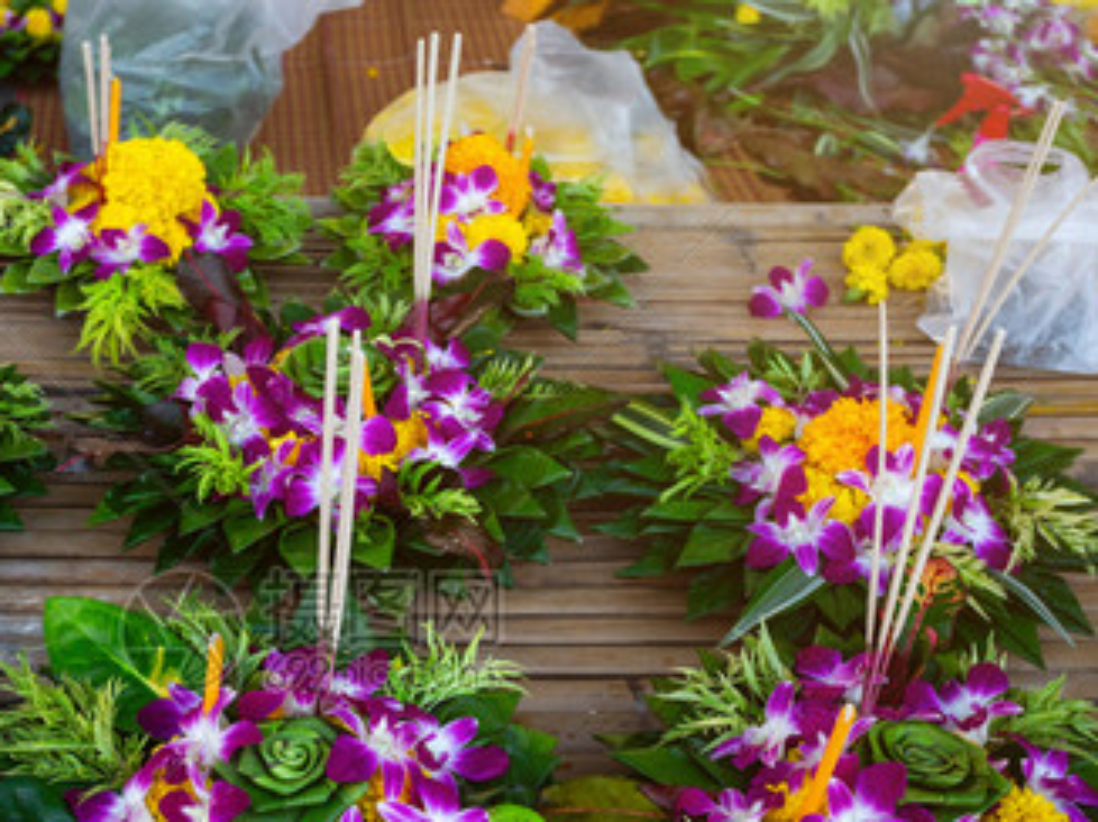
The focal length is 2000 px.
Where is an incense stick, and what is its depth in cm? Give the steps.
Position in the image: (880, 463)
Endpoints: (870, 645), (884, 301)
Size in pixels = √((884 - 870)² + (645 - 301)²) = 344 px
True size ≈ 14.7 cm
Distance from the camera = focal length · true size / size in pixels = 2000 · 14.7 / 344 = 85.5 cm
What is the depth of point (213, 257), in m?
1.103
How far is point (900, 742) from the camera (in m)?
0.806
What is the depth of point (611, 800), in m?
0.836
